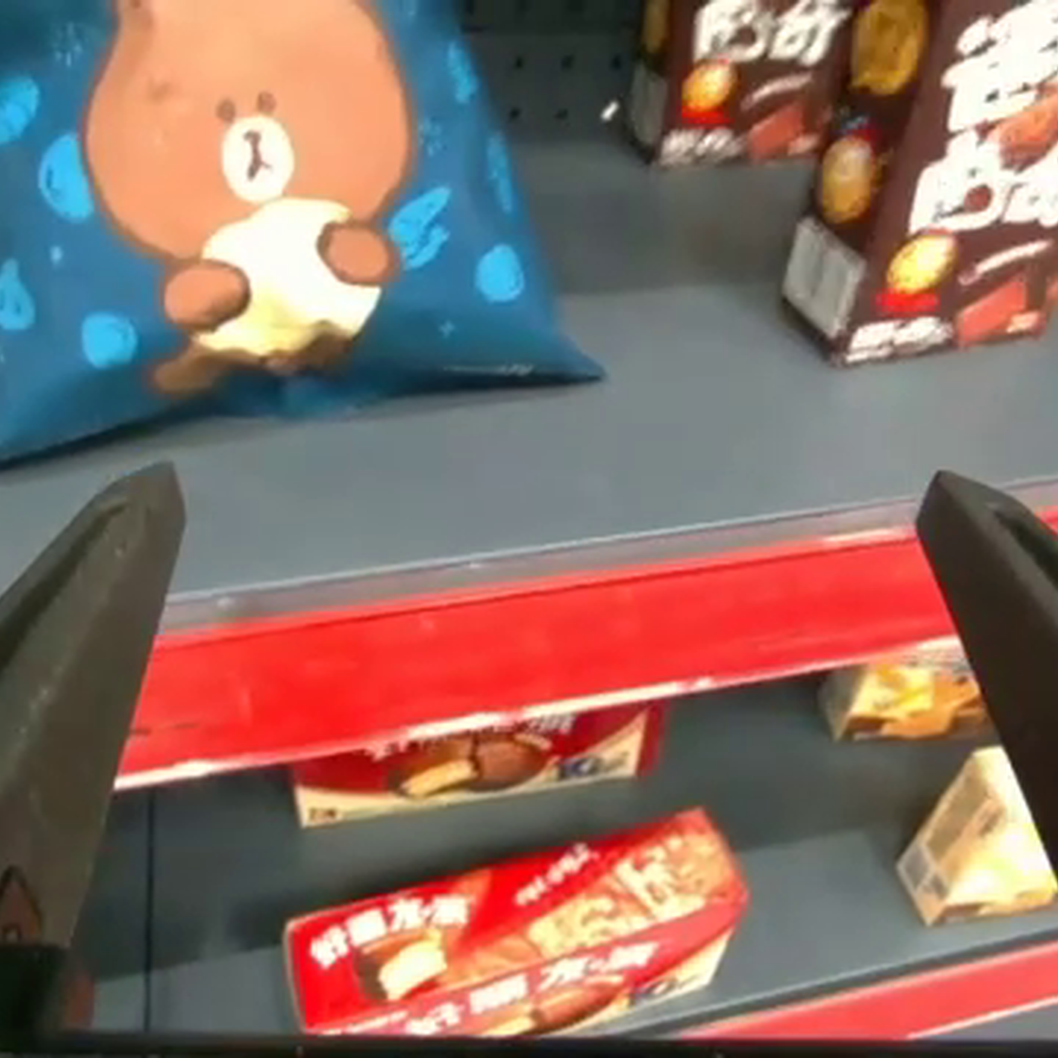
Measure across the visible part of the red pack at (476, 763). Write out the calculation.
Physical span ≈ 25.0 cm
Edge pixels: (294, 792), (657, 736)
Span in the image = √((657 - 294)² + (792 - 736)²) = 367 px
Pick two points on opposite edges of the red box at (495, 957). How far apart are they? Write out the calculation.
Physical span ≈ 23.7 cm
Edge pixels: (302, 1010), (744, 890)
Span in the image = √((744 - 302)² + (1010 - 890)²) = 458 px
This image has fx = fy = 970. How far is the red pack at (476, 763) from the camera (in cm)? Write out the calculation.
Depth = focal length · physical span / span in the image = 970 · 25.0 / 367 = 66.1 cm
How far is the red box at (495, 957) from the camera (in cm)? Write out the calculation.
Depth = focal length · physical span / span in the image = 970 · 23.7 / 458 = 50.2 cm
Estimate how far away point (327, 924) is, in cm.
49.1
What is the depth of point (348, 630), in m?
0.255
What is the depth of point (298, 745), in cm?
26.2
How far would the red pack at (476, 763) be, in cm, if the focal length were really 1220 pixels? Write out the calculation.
Depth = focal length · physical span / span in the image = 1220 · 25.0 / 367 = 83.1 cm
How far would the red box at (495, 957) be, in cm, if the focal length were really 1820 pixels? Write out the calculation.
Depth = focal length · physical span / span in the image = 1820 · 23.7 / 458 = 94.2 cm
